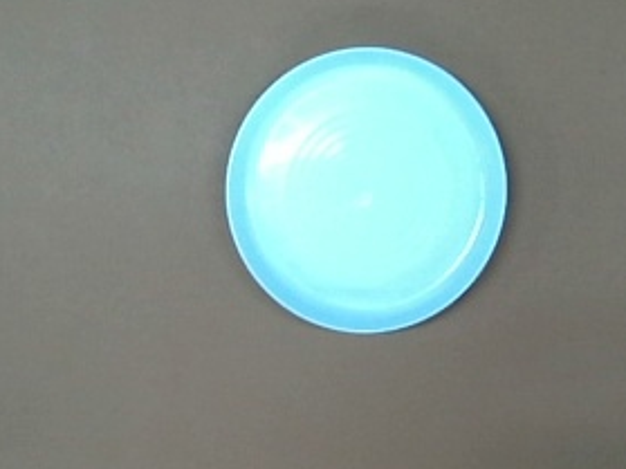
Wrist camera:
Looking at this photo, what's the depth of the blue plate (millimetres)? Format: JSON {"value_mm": 581}
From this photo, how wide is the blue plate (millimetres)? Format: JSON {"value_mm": 184}
